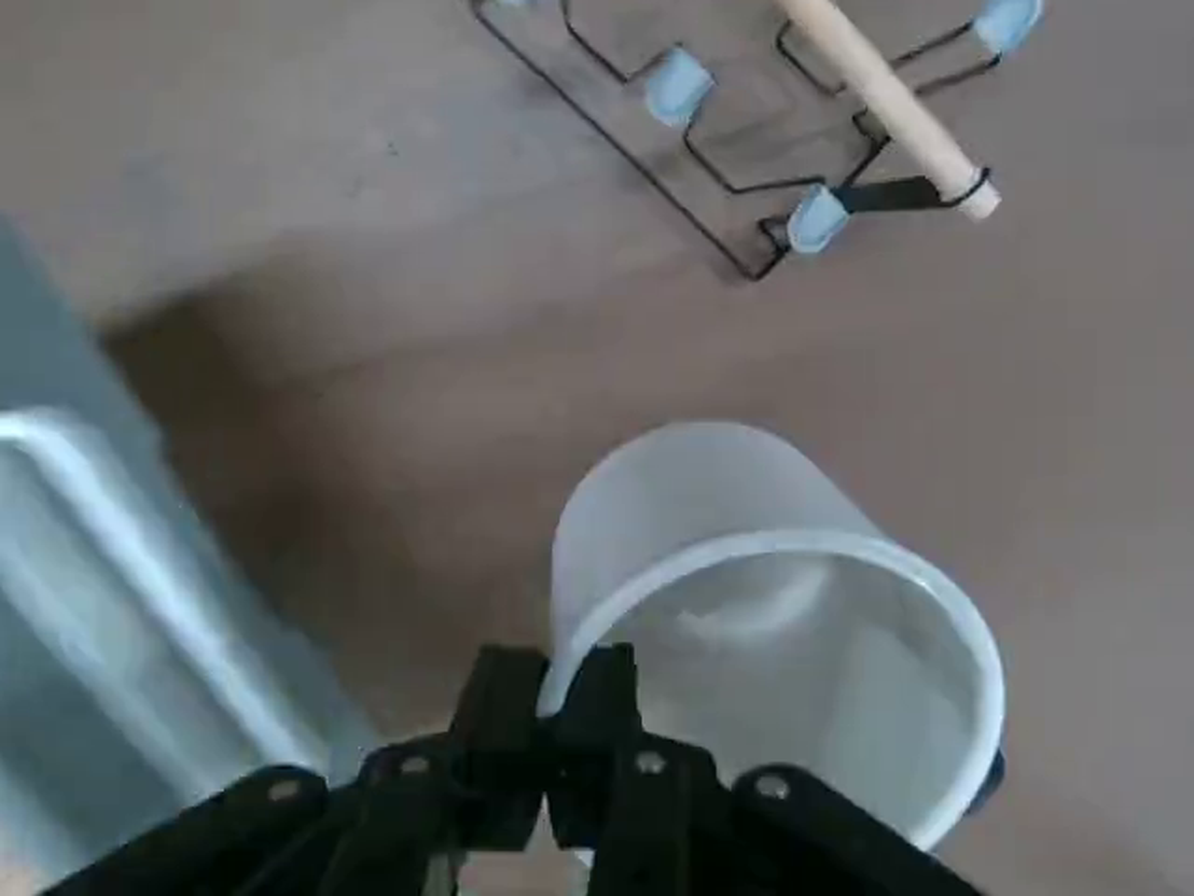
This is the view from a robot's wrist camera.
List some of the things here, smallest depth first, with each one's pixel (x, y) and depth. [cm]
wooden dowel: [860, 66], 25.9 cm
black wire rack: [916, 193], 30.4 cm

